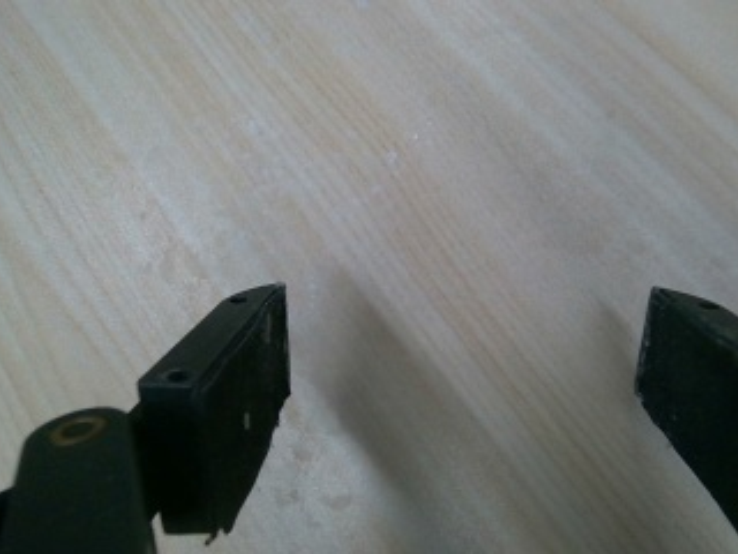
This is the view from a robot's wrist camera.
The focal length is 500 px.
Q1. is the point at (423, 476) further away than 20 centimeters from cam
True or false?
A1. False.

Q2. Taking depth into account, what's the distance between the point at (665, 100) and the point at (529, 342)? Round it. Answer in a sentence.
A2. I'd say 7 centimeters.

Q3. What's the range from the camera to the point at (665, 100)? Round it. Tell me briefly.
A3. Maybe 11 centimeters.

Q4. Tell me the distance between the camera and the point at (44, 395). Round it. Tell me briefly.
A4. Somewhere near 13 centimeters.

